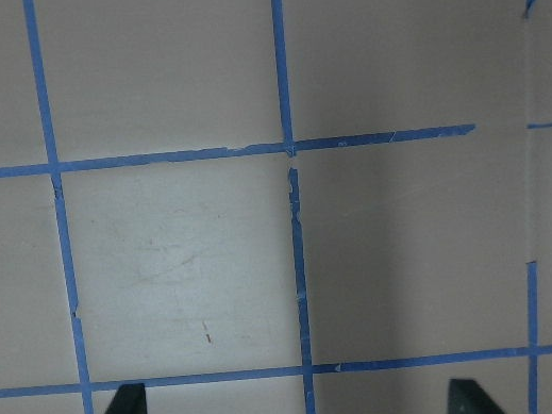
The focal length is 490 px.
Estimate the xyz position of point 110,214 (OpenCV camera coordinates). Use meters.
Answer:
(-0.170, 0.008, 0.499)

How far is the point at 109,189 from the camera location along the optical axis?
496 mm

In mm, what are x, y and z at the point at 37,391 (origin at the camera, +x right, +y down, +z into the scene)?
(-258, 200, 521)

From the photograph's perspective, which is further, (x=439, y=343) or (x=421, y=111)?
(x=439, y=343)

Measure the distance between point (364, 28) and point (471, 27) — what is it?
10.4cm

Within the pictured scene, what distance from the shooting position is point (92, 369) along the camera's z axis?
52.0 centimetres

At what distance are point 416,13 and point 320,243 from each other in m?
0.243

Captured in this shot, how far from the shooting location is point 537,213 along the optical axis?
51.5cm

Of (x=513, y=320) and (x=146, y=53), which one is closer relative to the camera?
(x=146, y=53)

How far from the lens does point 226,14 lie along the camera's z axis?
478 mm

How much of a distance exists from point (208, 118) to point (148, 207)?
0.109 meters

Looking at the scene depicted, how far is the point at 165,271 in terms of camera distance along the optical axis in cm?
50.9

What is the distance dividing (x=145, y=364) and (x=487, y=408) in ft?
1.494

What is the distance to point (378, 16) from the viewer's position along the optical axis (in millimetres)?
484

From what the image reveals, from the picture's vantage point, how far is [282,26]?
1.580ft

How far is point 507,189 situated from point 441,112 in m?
0.105

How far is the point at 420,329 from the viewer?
0.527m

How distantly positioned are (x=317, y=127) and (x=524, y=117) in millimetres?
206

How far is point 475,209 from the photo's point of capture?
1.681 ft

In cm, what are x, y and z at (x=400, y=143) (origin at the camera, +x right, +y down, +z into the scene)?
(12.4, -6.4, 50.1)
